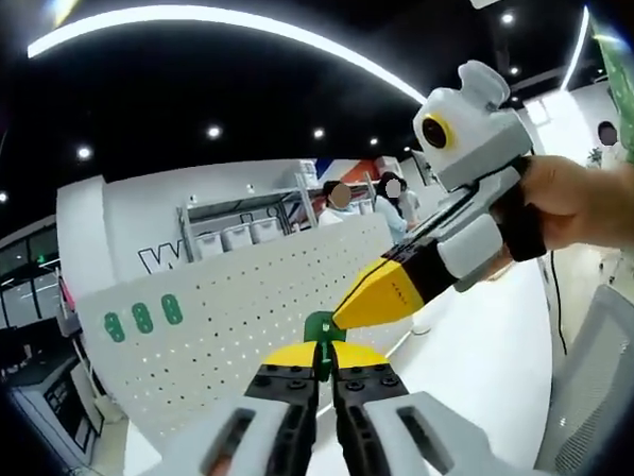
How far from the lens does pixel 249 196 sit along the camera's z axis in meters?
2.39

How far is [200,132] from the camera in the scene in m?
2.38

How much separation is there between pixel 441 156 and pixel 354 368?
0.464 ft

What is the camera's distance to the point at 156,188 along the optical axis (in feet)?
7.31

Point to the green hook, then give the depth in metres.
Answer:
(321, 328), 0.123 metres

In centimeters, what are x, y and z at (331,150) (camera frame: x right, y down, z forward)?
(28.9, -172.1, 417.7)

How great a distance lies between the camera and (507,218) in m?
0.09

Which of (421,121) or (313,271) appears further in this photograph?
(313,271)

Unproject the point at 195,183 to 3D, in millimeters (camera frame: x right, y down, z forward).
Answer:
(-1592, -715, 2584)

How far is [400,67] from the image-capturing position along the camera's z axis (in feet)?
7.53

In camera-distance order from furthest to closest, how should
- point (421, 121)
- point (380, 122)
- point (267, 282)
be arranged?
1. point (380, 122)
2. point (267, 282)
3. point (421, 121)

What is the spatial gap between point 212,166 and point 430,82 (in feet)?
12.15

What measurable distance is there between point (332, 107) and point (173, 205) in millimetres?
2642

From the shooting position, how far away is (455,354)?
393mm

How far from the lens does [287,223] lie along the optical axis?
10.677 ft

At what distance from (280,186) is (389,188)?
5.624ft

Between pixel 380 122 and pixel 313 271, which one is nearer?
pixel 313 271

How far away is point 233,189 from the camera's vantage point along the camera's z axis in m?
2.91
